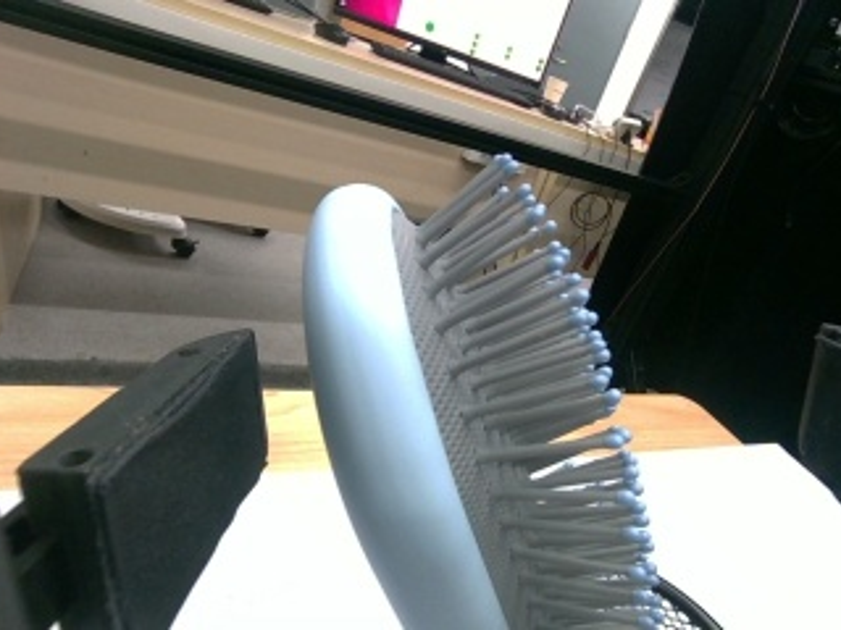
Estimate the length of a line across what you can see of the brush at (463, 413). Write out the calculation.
Physical size ≈ 3.4 cm
Edges: (327, 441), (607, 385)
Apparent size = √((607 - 327)² + (441 - 385)²) = 286 px
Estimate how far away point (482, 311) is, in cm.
7.3
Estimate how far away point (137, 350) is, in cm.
127.5
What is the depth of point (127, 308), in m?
1.388
